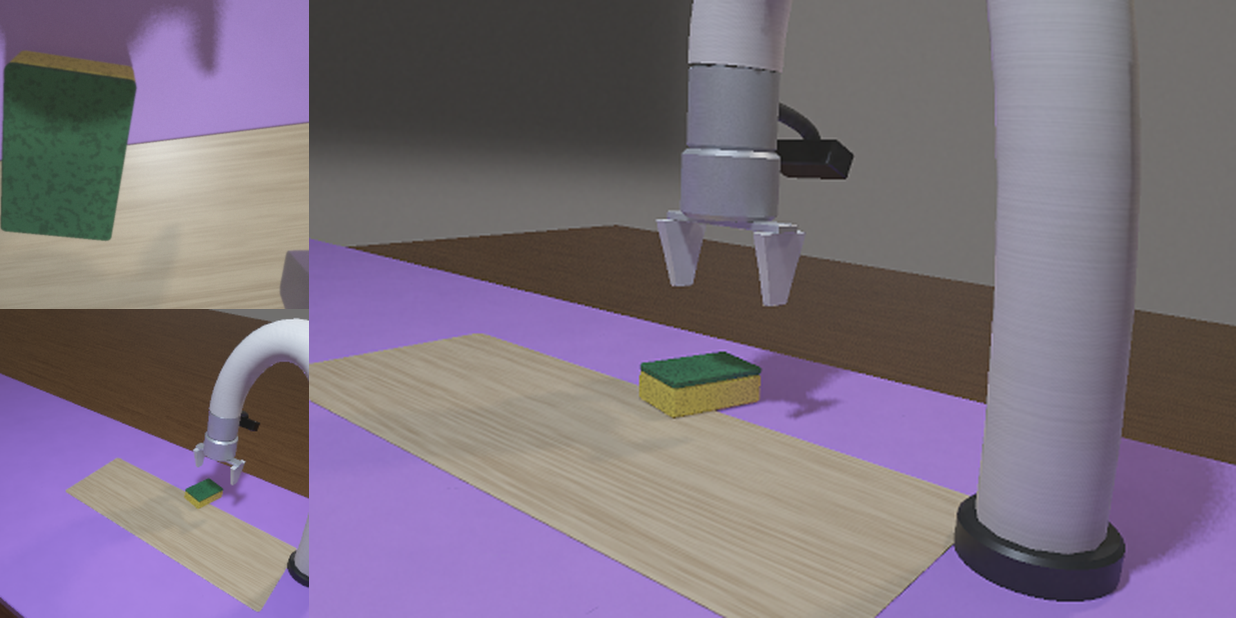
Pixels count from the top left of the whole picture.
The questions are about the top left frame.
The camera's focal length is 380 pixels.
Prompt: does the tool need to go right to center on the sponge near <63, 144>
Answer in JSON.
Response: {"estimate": false}

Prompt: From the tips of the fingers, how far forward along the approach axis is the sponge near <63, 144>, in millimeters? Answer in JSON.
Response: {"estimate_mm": 65}

